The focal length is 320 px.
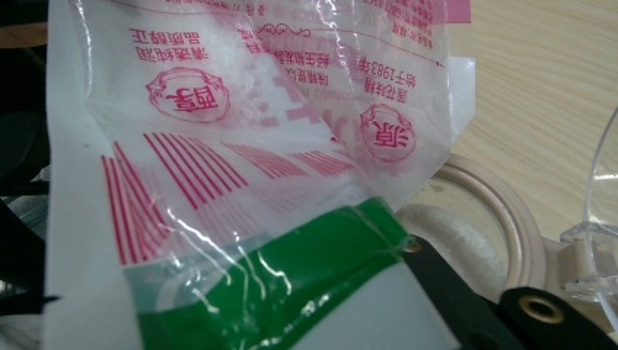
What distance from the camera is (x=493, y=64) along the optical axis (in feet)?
0.872

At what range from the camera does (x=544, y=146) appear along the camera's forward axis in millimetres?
215

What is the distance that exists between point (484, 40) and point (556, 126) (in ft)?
0.357

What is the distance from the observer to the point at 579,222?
0.184 metres

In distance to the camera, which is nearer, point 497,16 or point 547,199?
point 547,199

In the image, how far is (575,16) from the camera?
271 mm

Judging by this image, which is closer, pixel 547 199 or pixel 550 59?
pixel 547 199

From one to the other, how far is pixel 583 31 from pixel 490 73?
0.083 m

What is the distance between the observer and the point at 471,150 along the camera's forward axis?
0.227 meters

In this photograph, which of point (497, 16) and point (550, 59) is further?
point (497, 16)

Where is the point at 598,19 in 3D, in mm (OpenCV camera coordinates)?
(241, -129, 263)

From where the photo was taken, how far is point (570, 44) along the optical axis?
0.257 metres

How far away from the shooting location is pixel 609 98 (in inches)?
8.75

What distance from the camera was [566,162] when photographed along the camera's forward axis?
0.675 feet

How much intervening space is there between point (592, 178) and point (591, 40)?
0.445ft

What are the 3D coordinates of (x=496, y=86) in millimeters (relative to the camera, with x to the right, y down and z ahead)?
(151, -71, 253)

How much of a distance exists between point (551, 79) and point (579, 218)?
117mm
